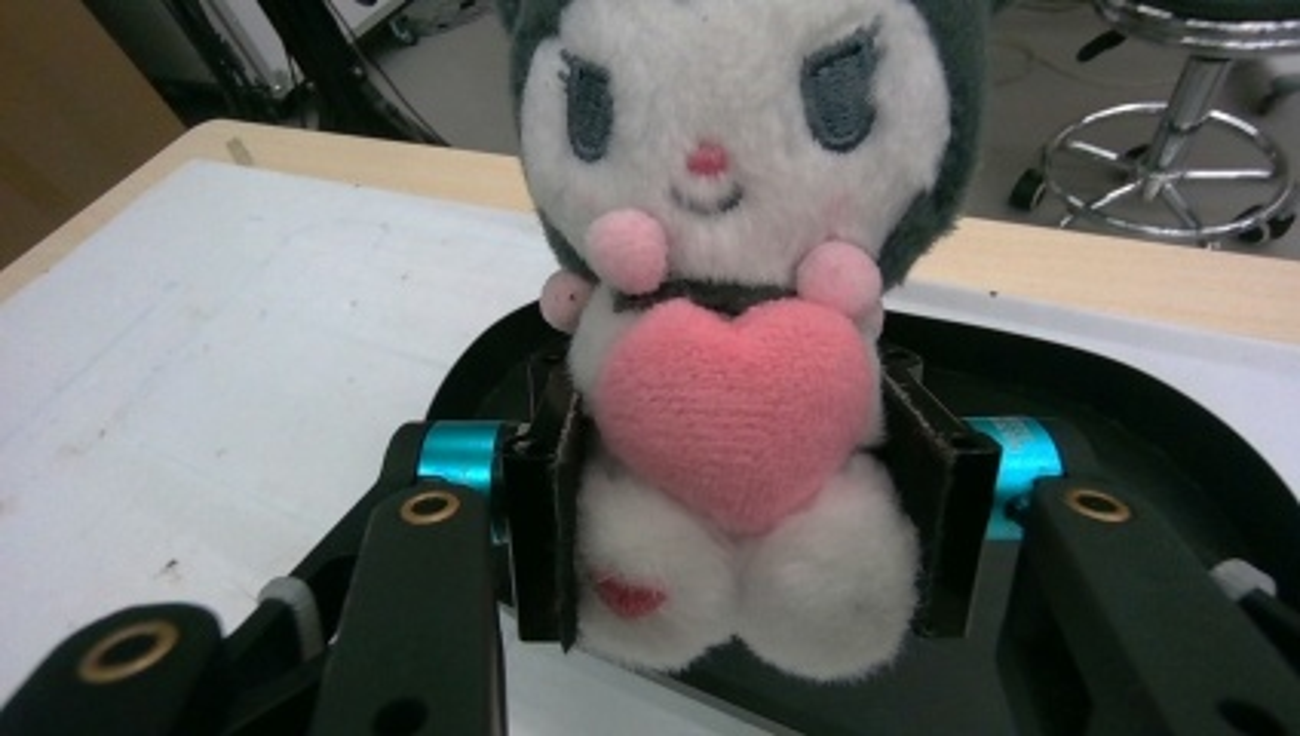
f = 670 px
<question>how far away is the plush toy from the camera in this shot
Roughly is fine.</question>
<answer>Roughly 8 cm from the viewpoint.</answer>
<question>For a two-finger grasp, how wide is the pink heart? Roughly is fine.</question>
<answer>Around 3 cm across.</answer>
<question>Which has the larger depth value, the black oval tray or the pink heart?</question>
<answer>The black oval tray is further.</answer>
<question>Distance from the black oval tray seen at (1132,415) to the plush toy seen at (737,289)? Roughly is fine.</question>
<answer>It comes to 23 cm.</answer>
